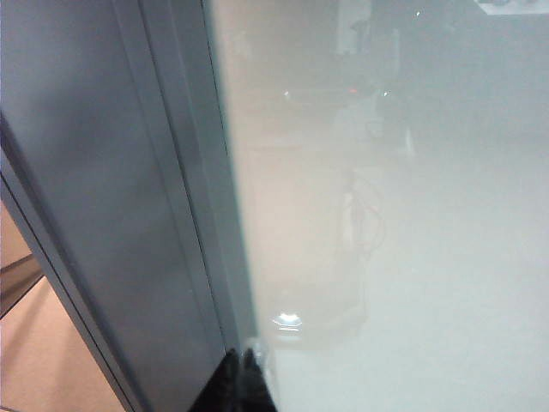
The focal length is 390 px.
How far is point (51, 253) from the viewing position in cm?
56.7

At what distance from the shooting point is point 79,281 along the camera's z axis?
605 mm

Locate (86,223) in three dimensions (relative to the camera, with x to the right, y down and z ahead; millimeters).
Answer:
(-258, 25, 524)

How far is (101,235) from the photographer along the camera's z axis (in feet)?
1.748

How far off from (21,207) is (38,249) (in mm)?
75

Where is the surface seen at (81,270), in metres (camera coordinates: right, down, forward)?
(-0.298, 0.099, 0.589)

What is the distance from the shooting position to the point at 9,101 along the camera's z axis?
42.7cm

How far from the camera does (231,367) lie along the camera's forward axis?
89 millimetres

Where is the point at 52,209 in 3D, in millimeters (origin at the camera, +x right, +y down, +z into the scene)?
(-300, 7, 520)

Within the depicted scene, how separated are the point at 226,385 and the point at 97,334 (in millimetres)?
687

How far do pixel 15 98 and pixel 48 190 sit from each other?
12.5 cm

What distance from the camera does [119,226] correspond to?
0.515m

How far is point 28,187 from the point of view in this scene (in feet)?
1.646

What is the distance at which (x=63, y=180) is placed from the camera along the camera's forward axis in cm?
48.4

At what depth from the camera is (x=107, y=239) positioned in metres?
0.535
